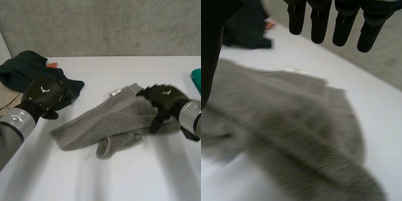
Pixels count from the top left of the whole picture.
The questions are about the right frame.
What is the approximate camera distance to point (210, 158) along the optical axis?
21.6 cm

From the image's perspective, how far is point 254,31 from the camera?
0.45 metres

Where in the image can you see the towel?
(294, 126)

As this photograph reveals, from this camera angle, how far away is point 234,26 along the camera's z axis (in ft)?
1.29

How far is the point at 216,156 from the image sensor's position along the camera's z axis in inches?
8.58
